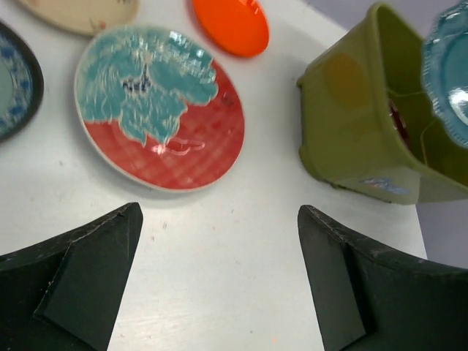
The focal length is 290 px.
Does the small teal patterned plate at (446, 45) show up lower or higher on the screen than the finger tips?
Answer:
higher
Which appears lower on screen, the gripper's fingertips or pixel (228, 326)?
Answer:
pixel (228, 326)
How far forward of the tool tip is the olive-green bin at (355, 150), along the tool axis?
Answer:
20.8 cm
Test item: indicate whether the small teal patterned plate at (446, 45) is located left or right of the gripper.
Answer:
right
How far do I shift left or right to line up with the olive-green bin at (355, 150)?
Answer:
right 18.4 cm
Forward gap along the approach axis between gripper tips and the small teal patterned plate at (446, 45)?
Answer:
24.7 cm
